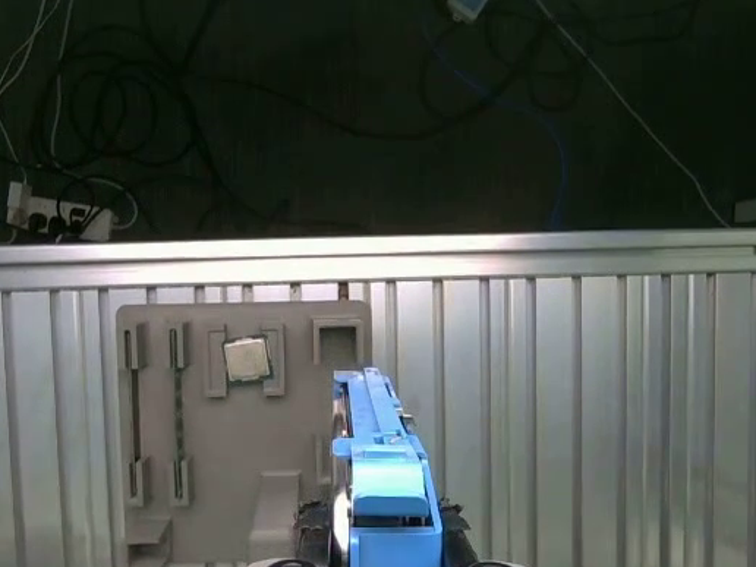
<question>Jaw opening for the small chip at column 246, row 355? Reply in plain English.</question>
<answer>Measured across, the small chip at column 246, row 355 comes to 3.5 centimetres.</answer>
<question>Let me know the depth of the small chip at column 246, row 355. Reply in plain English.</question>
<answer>The range from the camera to the small chip at column 246, row 355 is 46.3 centimetres.</answer>
